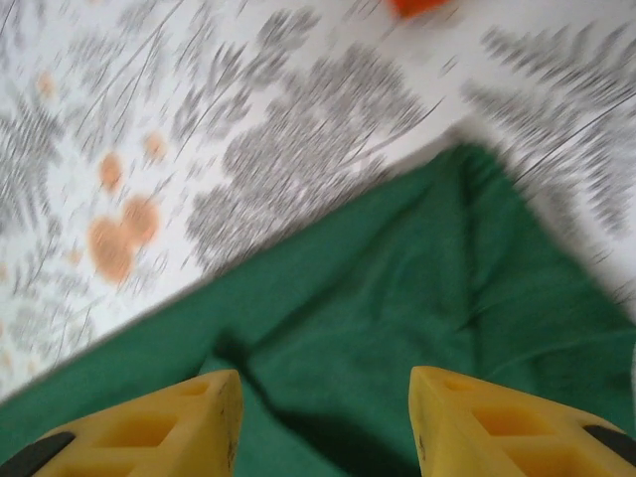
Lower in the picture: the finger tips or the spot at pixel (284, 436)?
the spot at pixel (284, 436)
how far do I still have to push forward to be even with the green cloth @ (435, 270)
about 7.9 centimetres
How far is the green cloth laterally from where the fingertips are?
right 5.0 centimetres
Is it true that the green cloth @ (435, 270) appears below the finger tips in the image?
no
